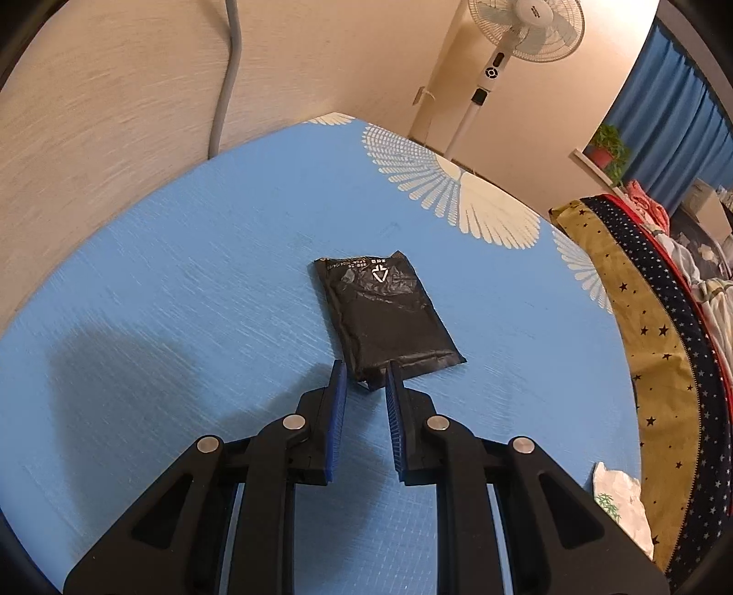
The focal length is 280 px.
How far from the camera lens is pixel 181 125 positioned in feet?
0.434

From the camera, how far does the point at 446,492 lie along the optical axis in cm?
5.1

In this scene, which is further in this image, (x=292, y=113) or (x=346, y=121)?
(x=346, y=121)

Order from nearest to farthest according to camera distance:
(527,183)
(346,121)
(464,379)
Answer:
(464,379)
(346,121)
(527,183)

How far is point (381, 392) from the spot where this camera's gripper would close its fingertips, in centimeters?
1.1

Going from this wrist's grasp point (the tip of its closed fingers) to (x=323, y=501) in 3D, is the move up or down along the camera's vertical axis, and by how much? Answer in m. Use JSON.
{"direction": "down", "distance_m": 0.044}

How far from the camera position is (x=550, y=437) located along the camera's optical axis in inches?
5.43

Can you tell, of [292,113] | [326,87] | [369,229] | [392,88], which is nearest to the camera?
[369,229]

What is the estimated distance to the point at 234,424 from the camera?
95 millimetres

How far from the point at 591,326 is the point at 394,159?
0.289 meters

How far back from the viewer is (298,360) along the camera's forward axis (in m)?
0.122

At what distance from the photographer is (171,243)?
5.02 inches

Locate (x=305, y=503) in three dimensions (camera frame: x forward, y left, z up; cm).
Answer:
(8.6, 2.4, -7.8)

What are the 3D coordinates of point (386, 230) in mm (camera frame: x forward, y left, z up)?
(204, -15, 51)

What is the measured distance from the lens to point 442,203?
267 millimetres

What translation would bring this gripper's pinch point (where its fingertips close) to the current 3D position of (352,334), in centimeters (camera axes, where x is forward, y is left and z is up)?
(0.5, 0.7, 1.8)

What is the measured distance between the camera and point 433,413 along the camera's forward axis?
0.083 meters

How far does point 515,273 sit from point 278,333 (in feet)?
0.704

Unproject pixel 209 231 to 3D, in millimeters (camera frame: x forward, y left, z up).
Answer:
(142, 91, 39)

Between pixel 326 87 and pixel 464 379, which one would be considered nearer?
pixel 464 379

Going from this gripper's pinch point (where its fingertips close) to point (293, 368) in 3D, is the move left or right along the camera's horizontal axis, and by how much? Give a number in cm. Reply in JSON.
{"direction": "left", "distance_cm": 3.2}

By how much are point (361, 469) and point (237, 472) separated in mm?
59

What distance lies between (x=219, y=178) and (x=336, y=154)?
12.5cm

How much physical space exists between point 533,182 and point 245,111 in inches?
55.34

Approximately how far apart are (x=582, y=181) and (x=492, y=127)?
548 mm

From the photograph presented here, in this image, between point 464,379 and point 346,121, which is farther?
point 346,121

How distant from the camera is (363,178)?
9.56 inches
